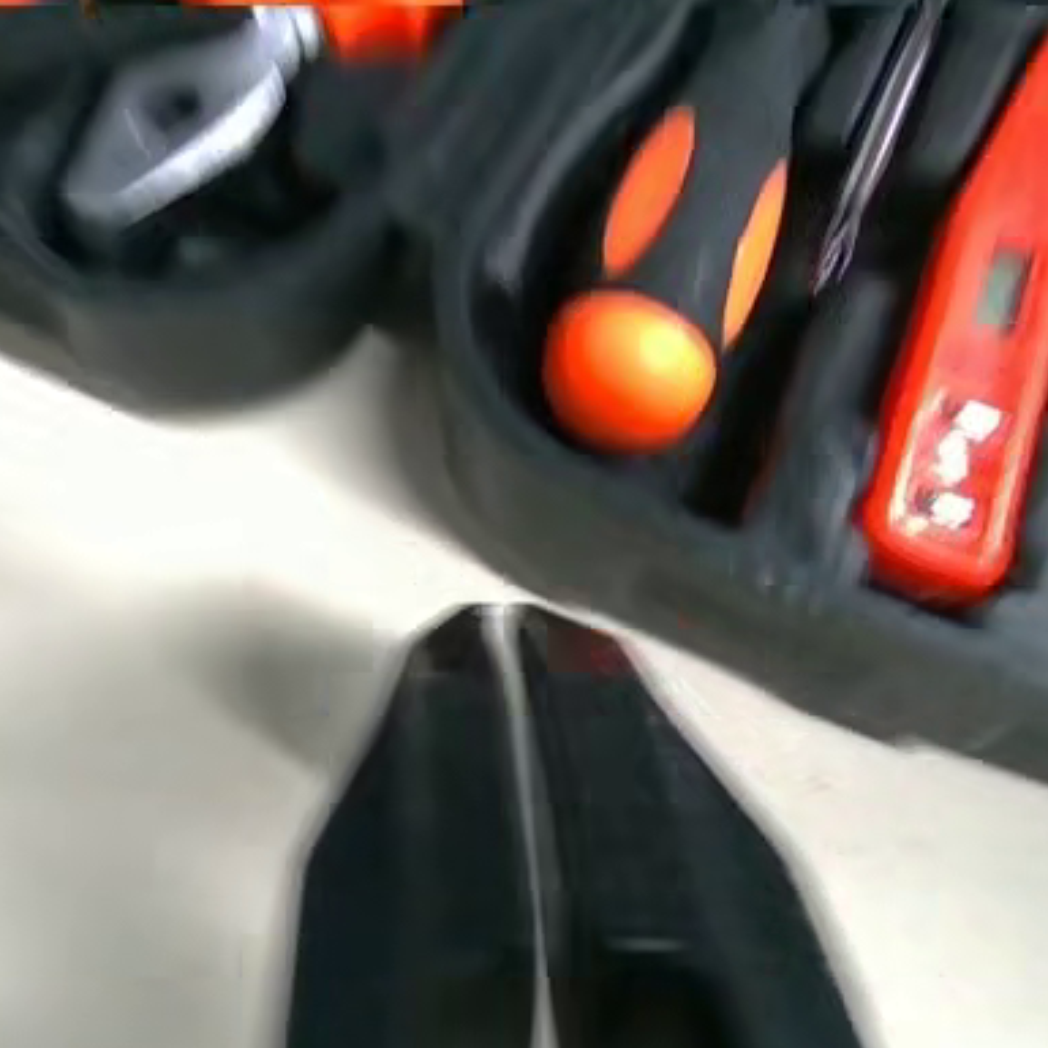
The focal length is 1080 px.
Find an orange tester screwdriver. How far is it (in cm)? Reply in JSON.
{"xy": [970, 396], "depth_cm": 12.8}
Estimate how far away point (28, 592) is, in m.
0.13
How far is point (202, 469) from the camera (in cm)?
14.1
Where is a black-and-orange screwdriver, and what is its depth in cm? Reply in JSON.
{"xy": [692, 224], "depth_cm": 13.6}
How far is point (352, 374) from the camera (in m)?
0.15
